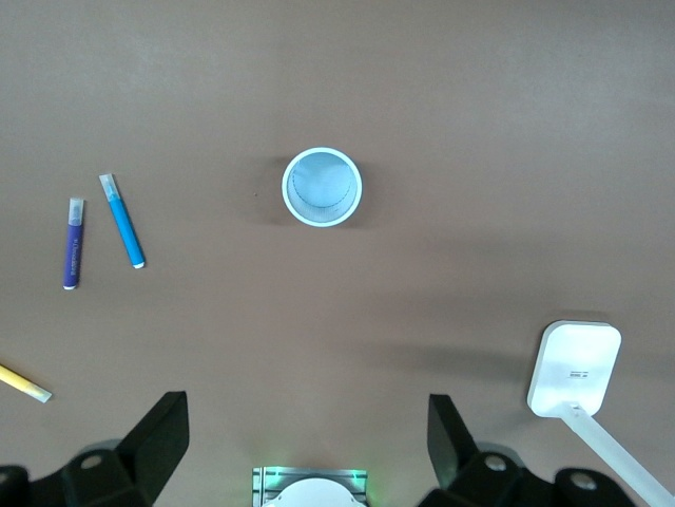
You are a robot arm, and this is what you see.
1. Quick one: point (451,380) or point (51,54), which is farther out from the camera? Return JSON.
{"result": "point (451,380)"}
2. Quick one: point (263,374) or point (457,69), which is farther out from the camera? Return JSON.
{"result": "point (263,374)"}
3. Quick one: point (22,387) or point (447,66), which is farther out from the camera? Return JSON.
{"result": "point (22,387)"}
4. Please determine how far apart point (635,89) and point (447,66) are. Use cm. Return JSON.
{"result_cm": 25.7}
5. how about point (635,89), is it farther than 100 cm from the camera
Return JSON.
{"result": false}
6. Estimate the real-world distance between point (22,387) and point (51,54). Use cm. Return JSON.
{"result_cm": 48.0}
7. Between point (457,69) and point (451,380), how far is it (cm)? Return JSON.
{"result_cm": 46.1}
